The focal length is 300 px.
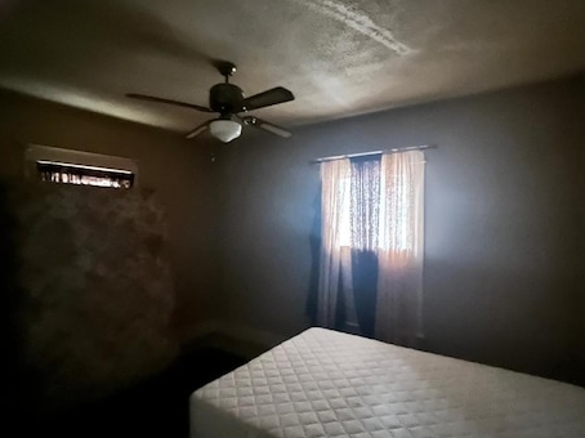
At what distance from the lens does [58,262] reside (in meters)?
2.17

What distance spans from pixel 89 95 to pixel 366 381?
9.31 ft

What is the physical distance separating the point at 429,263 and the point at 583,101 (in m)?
1.49

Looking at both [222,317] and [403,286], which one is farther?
[222,317]

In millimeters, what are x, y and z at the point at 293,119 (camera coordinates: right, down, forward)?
(-4, -993, 2993)

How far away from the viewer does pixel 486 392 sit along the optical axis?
1.59 m

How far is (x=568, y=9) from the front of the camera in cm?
139

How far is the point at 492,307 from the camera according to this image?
2330mm

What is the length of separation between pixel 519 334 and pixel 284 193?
2.39 metres

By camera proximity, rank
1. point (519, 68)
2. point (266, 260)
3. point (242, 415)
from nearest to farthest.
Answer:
point (242, 415) < point (519, 68) < point (266, 260)

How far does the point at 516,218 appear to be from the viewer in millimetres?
2254

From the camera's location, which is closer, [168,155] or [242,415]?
[242,415]

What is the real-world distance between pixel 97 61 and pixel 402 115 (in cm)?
234

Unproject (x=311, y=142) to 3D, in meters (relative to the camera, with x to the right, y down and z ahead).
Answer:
(0.19, -0.81, 3.18)

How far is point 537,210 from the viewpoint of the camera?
219cm

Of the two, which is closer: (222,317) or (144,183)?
(144,183)

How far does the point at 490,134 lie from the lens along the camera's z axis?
2355 mm

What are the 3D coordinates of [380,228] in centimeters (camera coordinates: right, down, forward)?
(80, 9, 274)

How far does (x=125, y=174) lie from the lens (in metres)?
3.02

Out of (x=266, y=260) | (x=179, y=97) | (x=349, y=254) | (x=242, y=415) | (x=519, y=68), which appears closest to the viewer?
(x=242, y=415)

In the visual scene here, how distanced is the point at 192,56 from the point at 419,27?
1203 mm

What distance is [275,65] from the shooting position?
1814 mm

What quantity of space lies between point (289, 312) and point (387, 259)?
1.28 m
